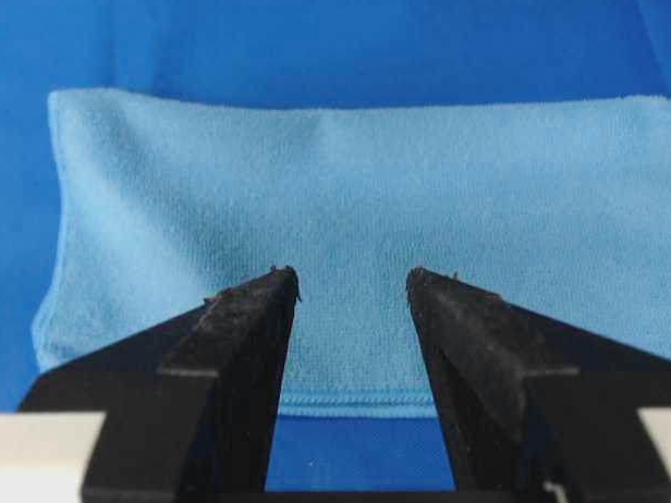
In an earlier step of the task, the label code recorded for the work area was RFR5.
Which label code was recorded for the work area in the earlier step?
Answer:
The label code recorded for the work area was RFR5.
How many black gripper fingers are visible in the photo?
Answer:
Two black gripper fingers are visible.
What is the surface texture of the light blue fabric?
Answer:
The light blue fabric has a soft, fuzzy texture with fine ribbing.
Which is closer: the spot at (x=358, y=173), the spot at (x=337, y=33)?
Answer:
spot at (x=358, y=173)
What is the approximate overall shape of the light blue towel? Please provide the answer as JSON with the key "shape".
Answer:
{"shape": "rectangle"}
